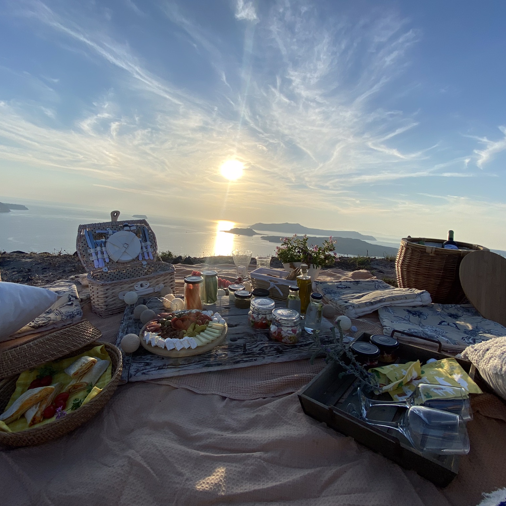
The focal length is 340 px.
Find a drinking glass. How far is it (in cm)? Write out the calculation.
Location: (427, 401)
Endpoints: (359, 399), (470, 402)
Size in pixels = √((470 - 359)² + (402 - 399)²) = 111 px
Actual size ≈ 20.2 cm
Depth = focal length × actual size / size in pixels = 340 × 20.2 / 111 = 61.9 cm
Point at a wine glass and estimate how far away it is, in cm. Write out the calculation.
Location: (428, 429)
Endpoints: (347, 407), (467, 440)
Size in pixels = √((467 - 347)² + (440 - 407)²) = 124 px
Actual size ≈ 20.7 cm
Depth = focal length × actual size / size in pixels = 340 × 20.7 / 124 = 56.8 cm
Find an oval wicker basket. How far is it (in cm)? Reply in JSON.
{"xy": [57, 425], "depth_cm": 65.1}
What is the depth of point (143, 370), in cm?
86.1
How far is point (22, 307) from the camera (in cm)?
93.5
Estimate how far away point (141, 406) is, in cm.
78.4
